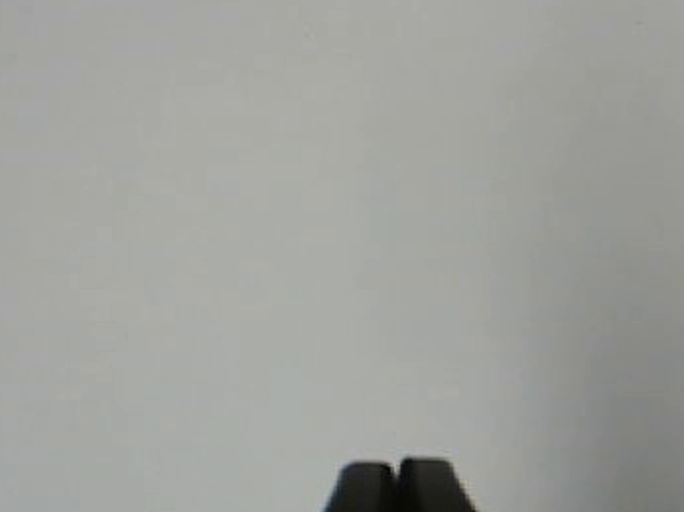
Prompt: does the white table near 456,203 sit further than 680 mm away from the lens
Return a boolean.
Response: False

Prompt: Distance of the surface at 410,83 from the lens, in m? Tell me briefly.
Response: The depth of the surface at 410,83 is 0.43 m.

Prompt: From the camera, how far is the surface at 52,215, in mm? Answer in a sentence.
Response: The camera is separated from the surface at 52,215 by 442 mm.

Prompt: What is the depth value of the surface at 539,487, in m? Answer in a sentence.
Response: From where the picture was taken, the surface at 539,487 is about 0.36 m away.

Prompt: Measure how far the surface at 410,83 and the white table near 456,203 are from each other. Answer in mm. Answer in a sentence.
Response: The Euclidean distance from the surface at 410,83 to the white table near 456,203 measures 62 mm.

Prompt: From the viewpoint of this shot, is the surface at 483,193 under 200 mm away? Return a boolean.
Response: False

